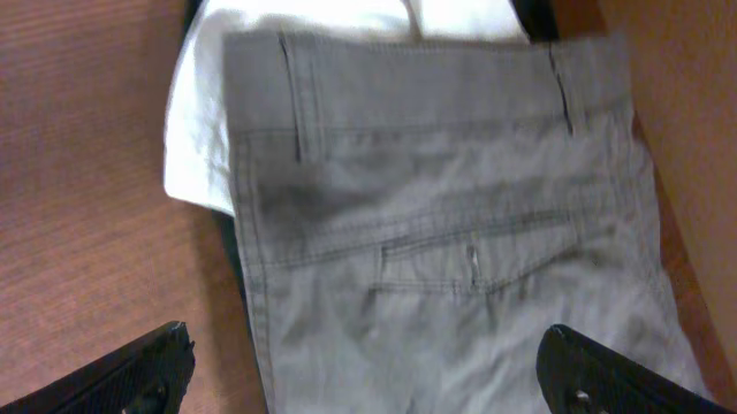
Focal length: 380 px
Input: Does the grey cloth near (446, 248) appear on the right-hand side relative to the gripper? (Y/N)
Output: Y
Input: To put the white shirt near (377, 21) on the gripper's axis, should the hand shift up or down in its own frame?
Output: You'd move up.
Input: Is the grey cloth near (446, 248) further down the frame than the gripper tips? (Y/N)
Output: N.
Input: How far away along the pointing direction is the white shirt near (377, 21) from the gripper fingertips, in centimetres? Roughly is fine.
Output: Still 15 cm.
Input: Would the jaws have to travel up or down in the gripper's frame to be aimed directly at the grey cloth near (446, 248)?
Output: It's down.
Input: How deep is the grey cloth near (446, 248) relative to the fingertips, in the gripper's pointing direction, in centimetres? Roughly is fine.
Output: 11 cm in the pointing direction.
